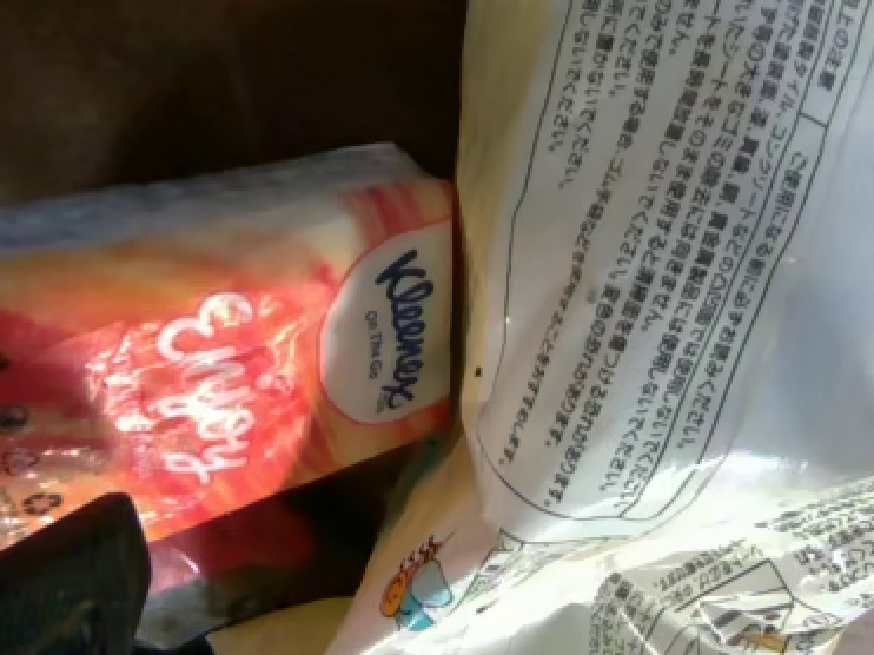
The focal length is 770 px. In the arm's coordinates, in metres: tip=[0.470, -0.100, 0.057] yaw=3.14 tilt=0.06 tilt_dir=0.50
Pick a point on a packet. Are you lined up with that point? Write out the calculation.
Packet: at (872, 67)
Going straight down, the gripper lands at: (520, 522)
Offset right in the image ≈ 0.040 m
Offset up in the image ≈ 0.053 m
Image right, in the arm's axes = (cos(yaw), sin(yaw)) = (cos(3.14), sin(3.14)) = (-1.000, 0.002)
Image up, in the arm's axes = (-sin(yaw), cos(yaw)) = (-0.002, -1.000)
Move = offset right × image right + offset up × image up = 0.040 × (-1.000, 0.002) + 0.053 × (-0.002, -1.000) = (-0.040, -0.053) m
Target = tip + move = (0.470, -0.100) + (-0.040, -0.053) = (0.430, -0.153) m
Distance to move = √((-0.040)² + (-0.053)²) = 0.066 m
Lined up (within 0.02 m)? 0.066 ≥ 0.02, so no
